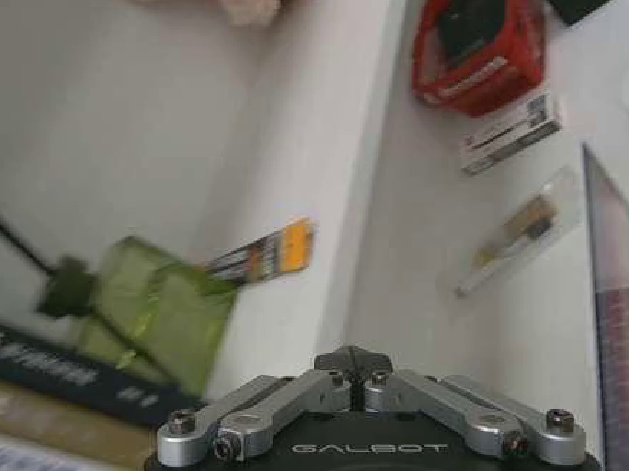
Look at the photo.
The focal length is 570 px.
**camera to the red basket located at x=507, y=68 distance pls
Report lengths in centimeters. Round it.**
That's 76 centimeters.

**what length is the small box located at x=503, y=132
Report lengths in centimeters. Round it.**
I'd guess 15 centimeters.

**In this picture, how far from the camera is the small box located at x=503, y=132? Report lengths in centimeters. Round it.**
The camera is 78 centimeters from the small box located at x=503, y=132.

**Estimate the real-world distance between the red basket located at x=507, y=68 and the small box located at x=503, y=132. Report lengths in centimeters. Round it.**
Close to 9 centimeters.

